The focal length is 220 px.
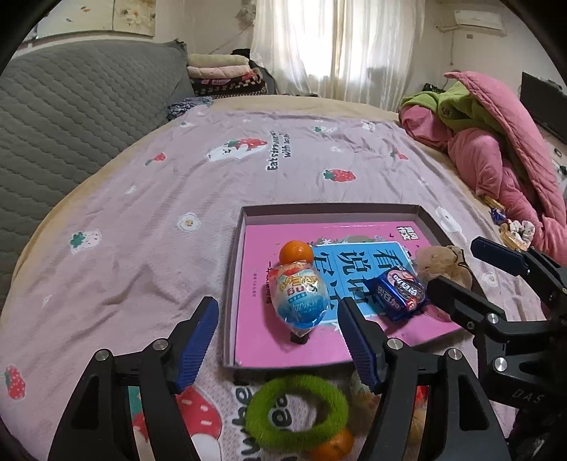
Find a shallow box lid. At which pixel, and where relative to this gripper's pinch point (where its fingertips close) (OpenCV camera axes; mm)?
[236, 284], offset (-48, 10, 104)

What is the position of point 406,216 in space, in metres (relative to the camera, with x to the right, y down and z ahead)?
(0.219, -0.046, 0.333)

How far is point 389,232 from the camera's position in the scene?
31.4cm

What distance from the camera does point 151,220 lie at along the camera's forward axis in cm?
31.7

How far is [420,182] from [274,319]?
0.48 metres

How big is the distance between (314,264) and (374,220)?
14.2 centimetres

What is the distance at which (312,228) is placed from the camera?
1.058 feet

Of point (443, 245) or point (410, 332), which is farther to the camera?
point (443, 245)

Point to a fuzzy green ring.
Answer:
[296,411]

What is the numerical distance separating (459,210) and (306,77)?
252.0 centimetres

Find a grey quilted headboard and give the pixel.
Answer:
(71,106)

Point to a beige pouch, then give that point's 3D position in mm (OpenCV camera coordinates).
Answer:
[439,262], at (191, 23, 210)

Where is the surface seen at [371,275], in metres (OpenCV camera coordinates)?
(0.114, 0.040, 0.253)

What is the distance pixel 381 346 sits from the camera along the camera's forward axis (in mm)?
74

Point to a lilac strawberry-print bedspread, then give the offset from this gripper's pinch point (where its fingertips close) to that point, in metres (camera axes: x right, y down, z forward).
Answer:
(184, 199), offset (-0.170, -0.113, 0.229)

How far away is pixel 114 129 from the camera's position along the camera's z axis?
1.933 ft

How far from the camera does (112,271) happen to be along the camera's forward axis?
0.24 m

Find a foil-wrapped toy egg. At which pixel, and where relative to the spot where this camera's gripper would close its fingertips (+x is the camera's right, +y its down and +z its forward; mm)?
(301, 298), offset (19, 12, 51)

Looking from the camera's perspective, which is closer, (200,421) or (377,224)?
(200,421)

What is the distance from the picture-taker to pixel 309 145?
0.56m

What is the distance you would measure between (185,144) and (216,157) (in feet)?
0.56

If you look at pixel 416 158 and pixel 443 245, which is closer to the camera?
pixel 443 245

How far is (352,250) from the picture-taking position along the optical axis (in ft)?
0.94
